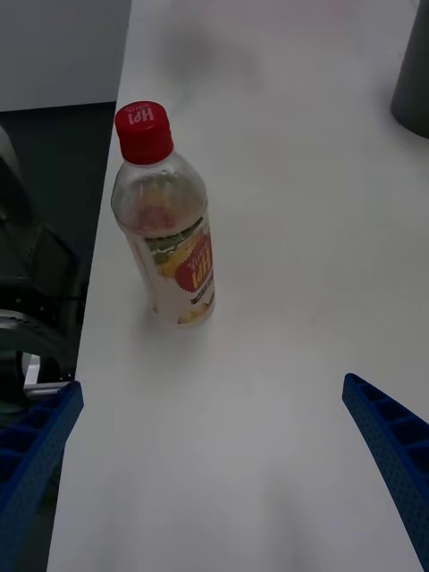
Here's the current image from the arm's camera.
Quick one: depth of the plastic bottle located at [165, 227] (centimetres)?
23.1
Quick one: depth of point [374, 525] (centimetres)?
26.2
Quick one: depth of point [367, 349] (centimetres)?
33.6
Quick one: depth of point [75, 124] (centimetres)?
183.7
